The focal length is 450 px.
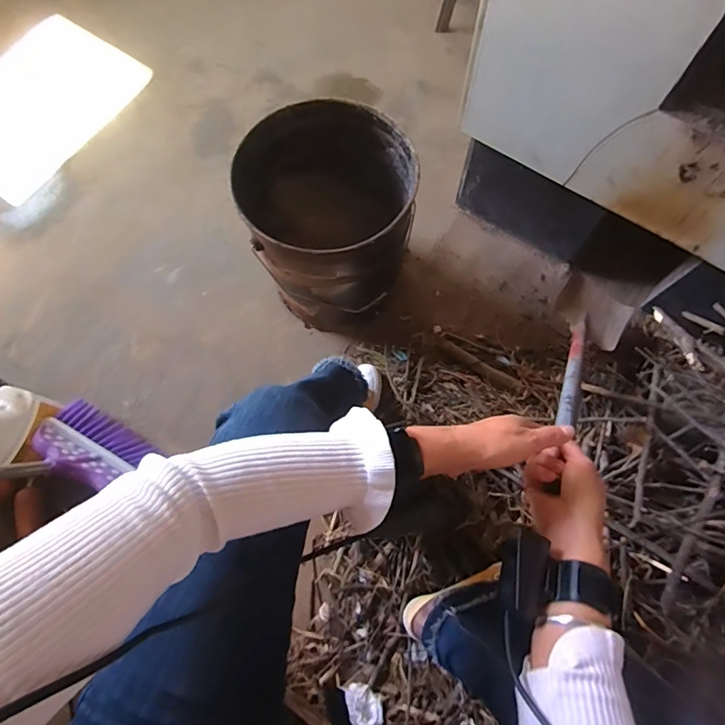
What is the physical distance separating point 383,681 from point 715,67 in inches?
41.00

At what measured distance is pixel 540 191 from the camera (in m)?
0.93

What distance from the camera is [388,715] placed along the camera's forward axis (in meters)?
0.78

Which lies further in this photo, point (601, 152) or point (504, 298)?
point (504, 298)

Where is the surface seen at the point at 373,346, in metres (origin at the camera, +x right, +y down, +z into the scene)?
(0.023, -0.035, 0.989)

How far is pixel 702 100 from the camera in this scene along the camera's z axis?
0.58 metres

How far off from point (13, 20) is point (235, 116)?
139.5 centimetres

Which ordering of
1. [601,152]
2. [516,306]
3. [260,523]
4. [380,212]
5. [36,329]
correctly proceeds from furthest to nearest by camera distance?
[36,329] > [516,306] > [380,212] > [601,152] > [260,523]

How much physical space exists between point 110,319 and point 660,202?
1.16m

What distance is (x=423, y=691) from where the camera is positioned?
0.79 meters

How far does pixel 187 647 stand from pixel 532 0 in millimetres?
886

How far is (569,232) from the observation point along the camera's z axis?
0.95m

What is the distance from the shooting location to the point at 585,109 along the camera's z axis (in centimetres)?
71.0

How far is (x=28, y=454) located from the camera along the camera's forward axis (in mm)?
852

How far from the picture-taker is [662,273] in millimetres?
955

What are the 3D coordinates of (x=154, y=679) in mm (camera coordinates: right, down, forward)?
(-189, 288, 410)

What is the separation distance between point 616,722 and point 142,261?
121.6 centimetres

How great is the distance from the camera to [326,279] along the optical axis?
0.78 meters

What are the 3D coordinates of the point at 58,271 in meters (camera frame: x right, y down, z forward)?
(-0.773, -0.230, 1.146)

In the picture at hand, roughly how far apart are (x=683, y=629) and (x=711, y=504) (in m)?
0.22

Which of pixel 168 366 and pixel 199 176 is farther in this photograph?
pixel 199 176

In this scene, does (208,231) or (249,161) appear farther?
(208,231)

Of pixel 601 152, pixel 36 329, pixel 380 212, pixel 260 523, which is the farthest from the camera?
pixel 36 329
